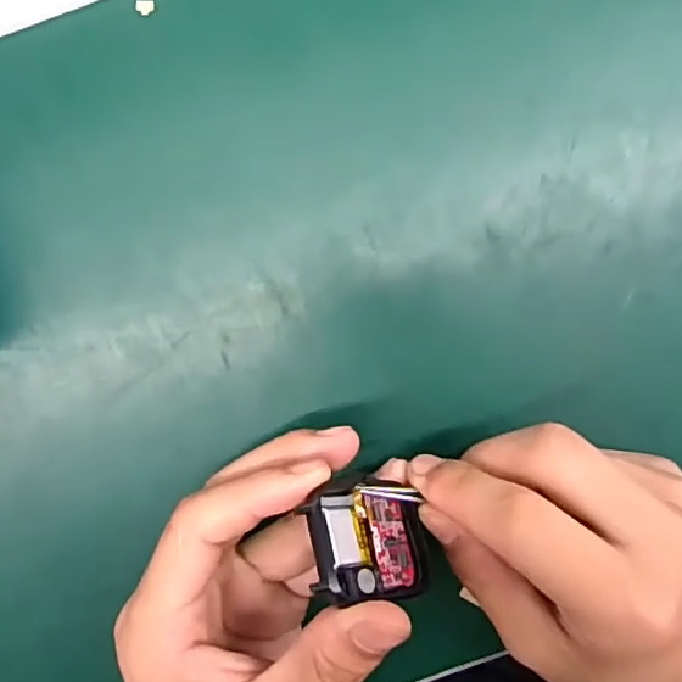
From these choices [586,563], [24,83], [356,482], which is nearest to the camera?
[586,563]

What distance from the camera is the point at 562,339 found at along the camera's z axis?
27.8 centimetres

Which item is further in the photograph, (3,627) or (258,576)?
(3,627)

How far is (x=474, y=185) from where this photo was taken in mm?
274

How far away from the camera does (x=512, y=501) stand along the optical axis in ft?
0.677

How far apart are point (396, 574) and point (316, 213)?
13.8cm

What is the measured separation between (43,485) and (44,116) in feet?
0.485

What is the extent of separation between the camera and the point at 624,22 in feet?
0.880

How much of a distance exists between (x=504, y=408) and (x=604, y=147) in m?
0.111

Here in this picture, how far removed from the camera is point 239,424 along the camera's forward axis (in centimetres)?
27.8

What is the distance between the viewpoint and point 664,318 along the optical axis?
0.912 ft

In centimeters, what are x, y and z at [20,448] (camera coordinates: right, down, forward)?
(-12.9, 4.3, 27.7)

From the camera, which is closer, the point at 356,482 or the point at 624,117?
the point at 356,482

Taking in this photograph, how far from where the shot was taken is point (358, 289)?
0.277 metres

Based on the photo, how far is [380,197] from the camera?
10.76 inches

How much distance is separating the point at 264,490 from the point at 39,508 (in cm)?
12.4

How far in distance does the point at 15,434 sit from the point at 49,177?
10.4 centimetres

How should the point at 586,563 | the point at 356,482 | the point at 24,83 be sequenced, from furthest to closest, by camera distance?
the point at 24,83 → the point at 356,482 → the point at 586,563

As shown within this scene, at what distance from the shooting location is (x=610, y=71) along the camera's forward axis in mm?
271

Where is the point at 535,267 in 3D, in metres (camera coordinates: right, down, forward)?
(0.077, -0.029, 0.275)

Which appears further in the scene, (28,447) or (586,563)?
(28,447)

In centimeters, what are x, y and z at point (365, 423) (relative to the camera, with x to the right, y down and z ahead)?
(1.0, 3.3, 28.1)

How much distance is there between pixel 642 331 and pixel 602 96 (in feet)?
0.310
